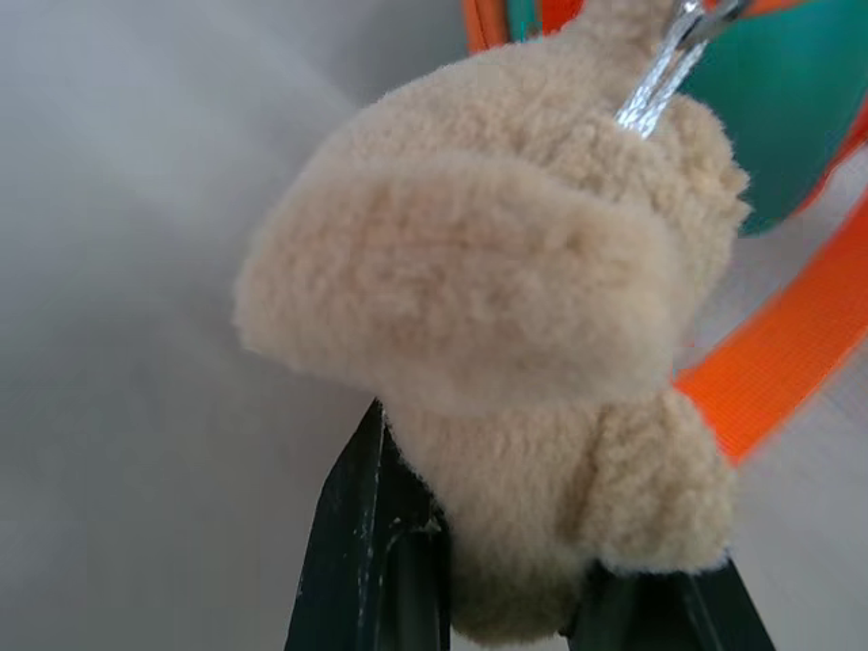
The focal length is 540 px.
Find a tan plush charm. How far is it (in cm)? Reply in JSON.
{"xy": [417, 274], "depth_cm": 5.6}
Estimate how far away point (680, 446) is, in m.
0.06
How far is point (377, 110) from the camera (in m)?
0.08
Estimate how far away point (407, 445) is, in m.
0.06
